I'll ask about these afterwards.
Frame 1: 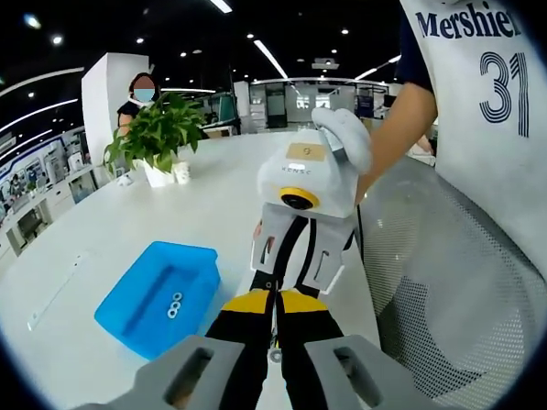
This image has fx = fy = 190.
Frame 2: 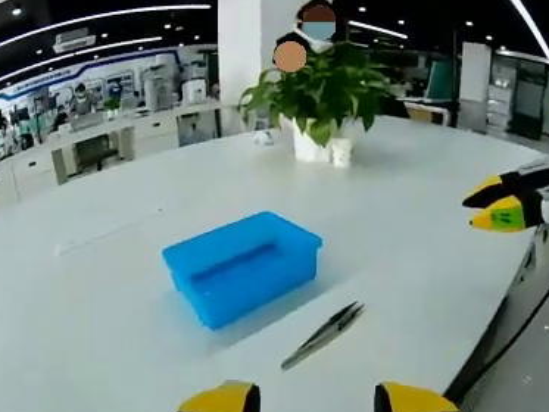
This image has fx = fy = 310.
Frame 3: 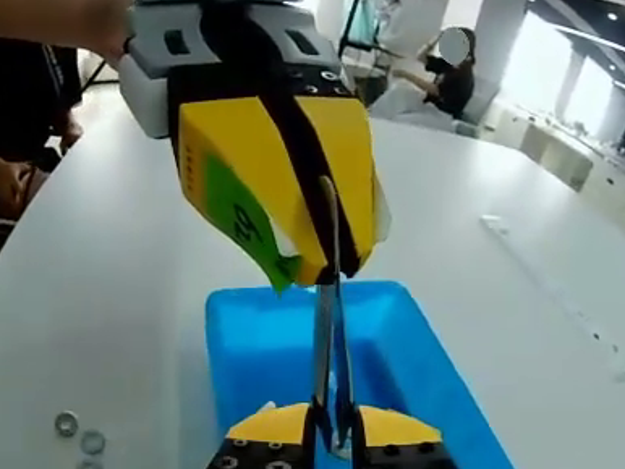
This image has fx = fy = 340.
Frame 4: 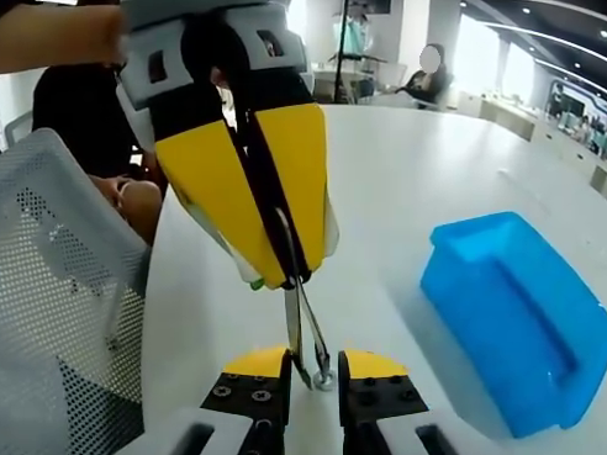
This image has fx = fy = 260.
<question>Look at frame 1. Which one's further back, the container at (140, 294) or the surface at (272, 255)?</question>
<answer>Checking the container at (140, 294) against the surface at (272, 255), the farther from the camera turns out to be the container at (140, 294).</answer>
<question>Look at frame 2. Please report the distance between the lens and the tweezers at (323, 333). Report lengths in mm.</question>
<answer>The tweezers at (323, 333) lie at roughly 295 millimetres from the camera.</answer>
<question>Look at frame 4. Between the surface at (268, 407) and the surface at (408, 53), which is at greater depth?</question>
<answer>Of the surface at (268, 407) and the surface at (408, 53), the one farther from the camera is the surface at (408, 53).</answer>
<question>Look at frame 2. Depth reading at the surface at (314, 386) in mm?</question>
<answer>The camera sees the surface at (314, 386) at a depth of 235 millimetres.</answer>
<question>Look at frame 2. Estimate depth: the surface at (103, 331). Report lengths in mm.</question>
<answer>The camera sees the surface at (103, 331) at a depth of 308 millimetres.</answer>
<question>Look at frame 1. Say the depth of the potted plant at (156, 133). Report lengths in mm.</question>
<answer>The photo places the potted plant at (156, 133) at a depth of 473 millimetres.</answer>
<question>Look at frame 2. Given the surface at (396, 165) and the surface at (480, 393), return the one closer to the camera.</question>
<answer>Of the two, the surface at (396, 165) and the surface at (480, 393), the one nearest the camera is the surface at (480, 393).</answer>
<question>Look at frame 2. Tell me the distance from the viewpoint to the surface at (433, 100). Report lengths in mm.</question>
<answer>The scene depth at the surface at (433, 100) is 1624 millimetres.</answer>
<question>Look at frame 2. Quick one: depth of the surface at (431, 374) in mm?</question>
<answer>Looking through the camera, the surface at (431, 374) is about 226 millimetres away.</answer>
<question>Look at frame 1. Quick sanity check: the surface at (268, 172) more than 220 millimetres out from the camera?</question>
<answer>Nope.</answer>
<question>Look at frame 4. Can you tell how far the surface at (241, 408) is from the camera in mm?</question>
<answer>The distance between the lens and the surface at (241, 408) is 64 millimetres.</answer>
